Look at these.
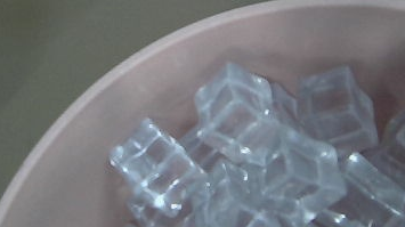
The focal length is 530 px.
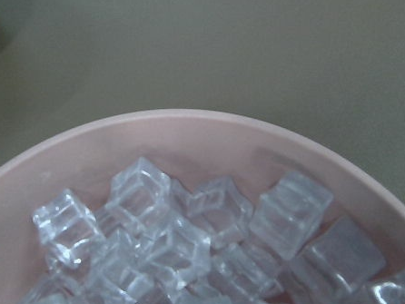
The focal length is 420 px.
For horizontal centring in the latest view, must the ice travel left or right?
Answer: Left.
